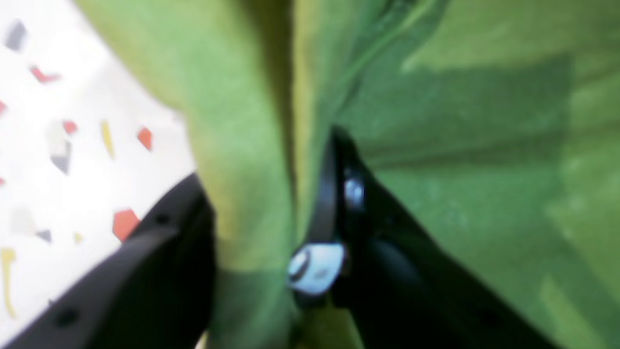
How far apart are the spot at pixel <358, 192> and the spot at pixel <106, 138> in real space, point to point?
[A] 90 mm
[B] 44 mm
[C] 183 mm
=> A
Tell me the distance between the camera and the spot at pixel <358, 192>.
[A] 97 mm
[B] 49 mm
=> A
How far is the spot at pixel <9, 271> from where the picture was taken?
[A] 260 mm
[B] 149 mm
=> B
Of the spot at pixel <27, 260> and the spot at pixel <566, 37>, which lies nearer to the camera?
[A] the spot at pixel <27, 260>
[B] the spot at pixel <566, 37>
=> B
